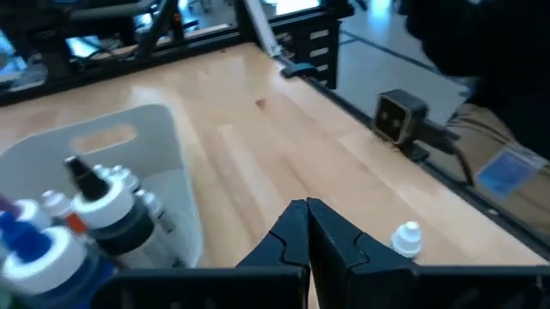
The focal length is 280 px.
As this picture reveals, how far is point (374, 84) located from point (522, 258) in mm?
2093

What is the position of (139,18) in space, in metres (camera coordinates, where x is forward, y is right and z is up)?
(0.736, -0.367, 0.372)

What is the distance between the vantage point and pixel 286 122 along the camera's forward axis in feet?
1.191

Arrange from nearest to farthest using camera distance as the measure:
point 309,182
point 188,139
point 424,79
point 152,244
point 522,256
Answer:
point 152,244 → point 522,256 → point 309,182 → point 188,139 → point 424,79

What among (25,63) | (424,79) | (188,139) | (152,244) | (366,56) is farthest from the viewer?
(366,56)

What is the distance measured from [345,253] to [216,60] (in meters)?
0.546

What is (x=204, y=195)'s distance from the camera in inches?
11.02

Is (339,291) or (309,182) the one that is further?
(309,182)

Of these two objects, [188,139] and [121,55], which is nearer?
[188,139]

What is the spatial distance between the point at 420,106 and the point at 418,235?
13.8 cm

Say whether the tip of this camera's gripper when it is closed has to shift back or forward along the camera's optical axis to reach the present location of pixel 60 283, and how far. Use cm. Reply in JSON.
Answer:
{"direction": "forward", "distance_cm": 2.1}

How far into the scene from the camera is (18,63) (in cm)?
50.2

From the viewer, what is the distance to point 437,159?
0.278 m

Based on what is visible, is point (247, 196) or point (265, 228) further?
point (247, 196)

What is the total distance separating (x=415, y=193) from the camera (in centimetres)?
25.6

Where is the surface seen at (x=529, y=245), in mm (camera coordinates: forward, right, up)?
(210, 192, -67)

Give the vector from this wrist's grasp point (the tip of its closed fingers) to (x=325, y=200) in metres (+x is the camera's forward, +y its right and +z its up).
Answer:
(0.151, 0.035, -0.021)

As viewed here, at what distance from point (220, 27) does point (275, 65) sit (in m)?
0.242

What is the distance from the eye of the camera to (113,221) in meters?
0.153

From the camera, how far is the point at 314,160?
304mm

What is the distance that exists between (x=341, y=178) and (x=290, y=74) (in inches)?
9.42

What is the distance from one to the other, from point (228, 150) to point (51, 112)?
34.0 centimetres

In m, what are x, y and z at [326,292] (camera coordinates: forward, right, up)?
(0.076, 0.014, -0.037)

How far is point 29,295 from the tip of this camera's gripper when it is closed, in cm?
13.4

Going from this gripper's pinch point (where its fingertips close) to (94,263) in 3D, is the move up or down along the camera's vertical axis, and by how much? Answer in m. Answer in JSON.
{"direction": "down", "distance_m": 0.036}

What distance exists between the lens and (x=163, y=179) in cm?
30.0

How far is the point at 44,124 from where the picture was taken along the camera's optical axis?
42.2cm
